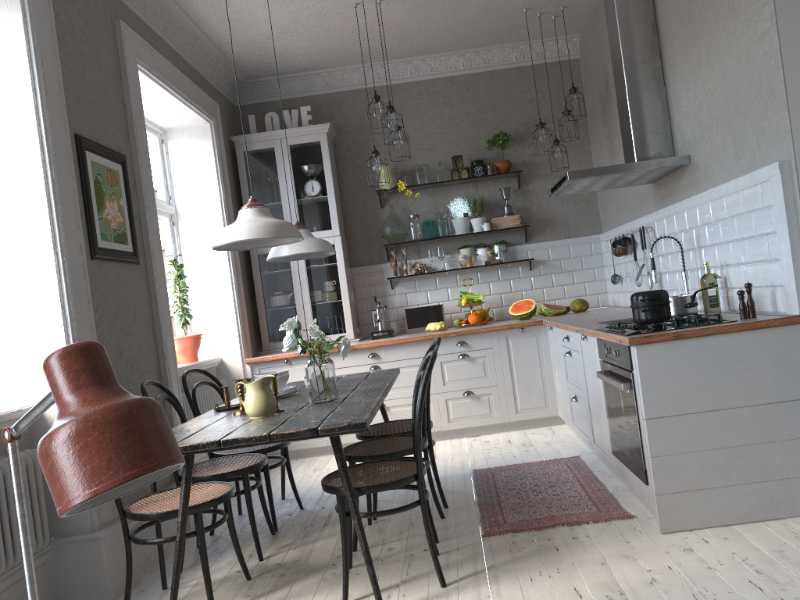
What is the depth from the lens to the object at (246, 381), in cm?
308.5
